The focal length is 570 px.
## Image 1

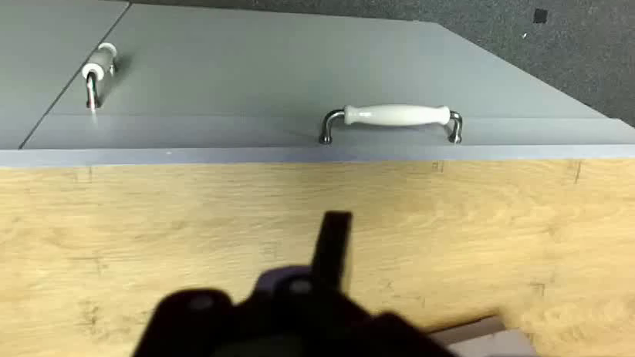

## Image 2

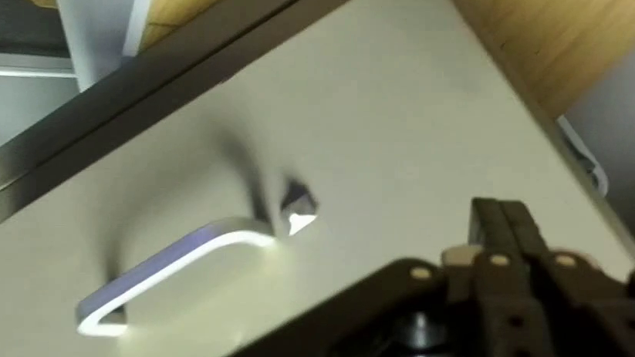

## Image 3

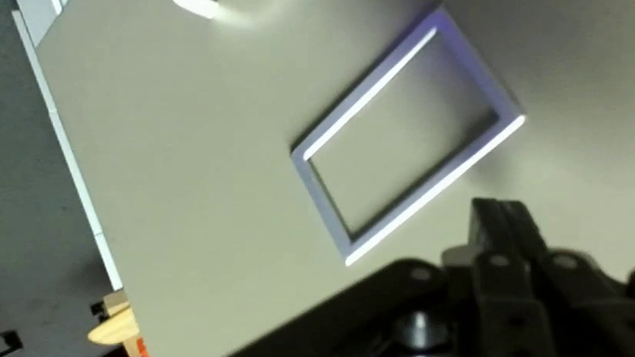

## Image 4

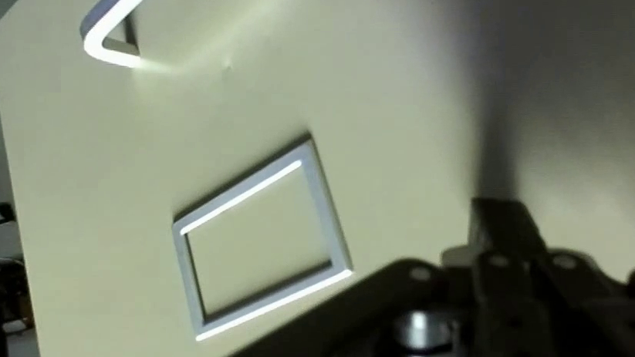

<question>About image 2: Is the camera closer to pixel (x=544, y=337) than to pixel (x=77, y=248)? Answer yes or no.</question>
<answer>yes</answer>
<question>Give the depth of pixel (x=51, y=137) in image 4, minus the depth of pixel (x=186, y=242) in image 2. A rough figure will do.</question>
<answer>93 mm</answer>
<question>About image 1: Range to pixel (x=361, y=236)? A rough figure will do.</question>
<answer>408 mm</answer>
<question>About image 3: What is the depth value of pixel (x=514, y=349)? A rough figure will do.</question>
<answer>87 mm</answer>
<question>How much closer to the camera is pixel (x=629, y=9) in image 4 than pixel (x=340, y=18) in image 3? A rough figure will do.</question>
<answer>87 mm</answer>
